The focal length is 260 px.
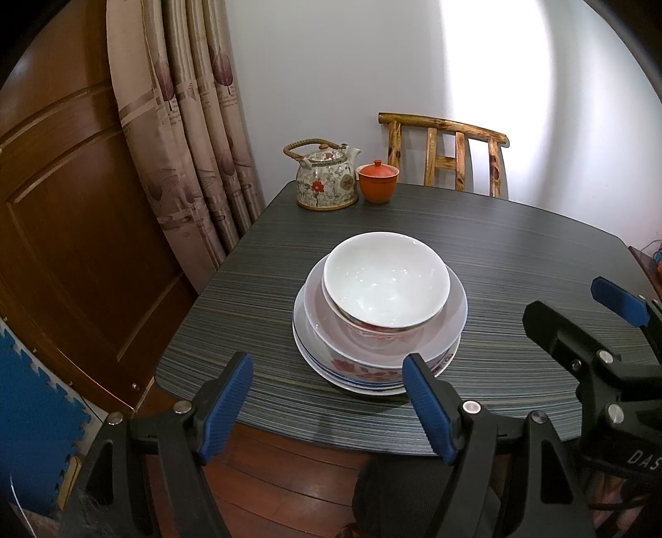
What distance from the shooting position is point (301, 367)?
263mm

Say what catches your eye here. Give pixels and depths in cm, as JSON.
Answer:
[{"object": "blue-rimmed plate", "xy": [372, 383], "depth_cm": 19.9}, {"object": "orange lidded cup", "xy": [377, 182], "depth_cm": 46.7}, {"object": "floral teapot", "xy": [325, 176], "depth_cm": 46.1}, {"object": "dark striped table", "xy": [517, 257], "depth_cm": 36.6}, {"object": "white bowl", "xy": [387, 282], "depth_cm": 23.4}, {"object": "larger floral bowl", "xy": [372, 354], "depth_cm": 19.4}]

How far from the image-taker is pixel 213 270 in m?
0.85

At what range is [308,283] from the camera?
23.4cm

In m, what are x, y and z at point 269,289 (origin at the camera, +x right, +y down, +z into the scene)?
(-0.081, 0.006, 0.354)

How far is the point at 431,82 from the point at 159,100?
77.1cm

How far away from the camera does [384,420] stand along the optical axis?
0.21 m

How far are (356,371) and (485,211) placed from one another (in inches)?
19.98

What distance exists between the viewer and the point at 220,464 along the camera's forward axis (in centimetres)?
61.2

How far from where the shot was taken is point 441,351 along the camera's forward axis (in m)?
0.18

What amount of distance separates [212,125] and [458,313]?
2.856ft

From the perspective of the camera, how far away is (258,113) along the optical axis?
736 millimetres

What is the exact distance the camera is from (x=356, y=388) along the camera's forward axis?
206 mm

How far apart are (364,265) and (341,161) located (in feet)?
1.05

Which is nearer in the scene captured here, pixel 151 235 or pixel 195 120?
pixel 195 120

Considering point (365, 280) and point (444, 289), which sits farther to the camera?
point (365, 280)

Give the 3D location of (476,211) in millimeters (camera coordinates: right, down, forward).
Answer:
(339, -168, 486)

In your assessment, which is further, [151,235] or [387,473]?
[151,235]
